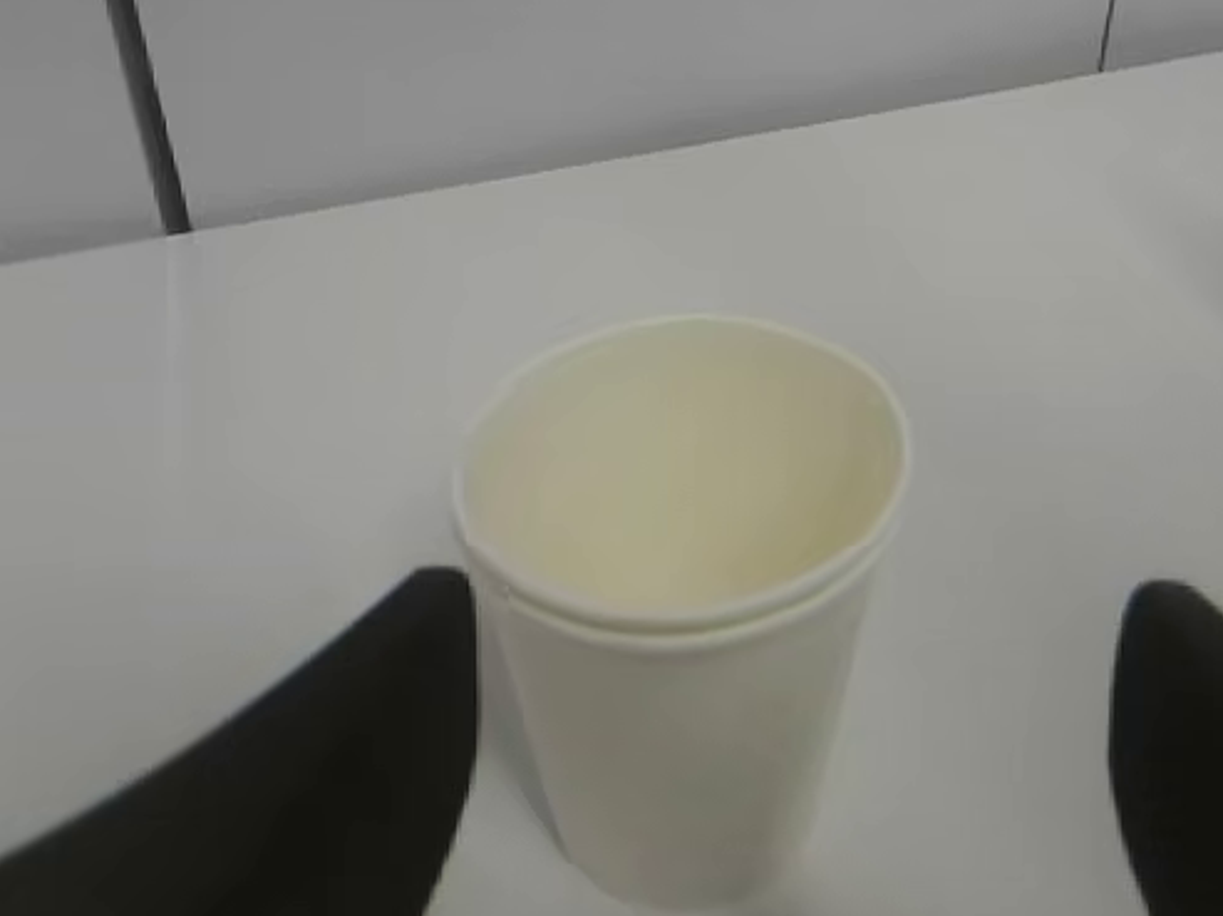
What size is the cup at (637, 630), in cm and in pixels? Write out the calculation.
Physical size ≈ 10.0 cm
Edges: (572, 857), (728, 318)
Apparent size = √((728 - 572)² + (857 - 318)²) = 561 px
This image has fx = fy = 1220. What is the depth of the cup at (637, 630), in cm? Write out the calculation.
Distance from the camera = focal length · physical size / apparent size = 1220 · 10.0 / 561 = 21.7 cm
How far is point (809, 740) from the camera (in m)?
0.199
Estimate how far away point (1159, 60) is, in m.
0.597
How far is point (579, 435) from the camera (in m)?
0.213
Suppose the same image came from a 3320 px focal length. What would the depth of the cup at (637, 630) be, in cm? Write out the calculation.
Distance from the camera = focal length · physical size / apparent size = 3320 · 10.0 / 561 = 59.2 cm
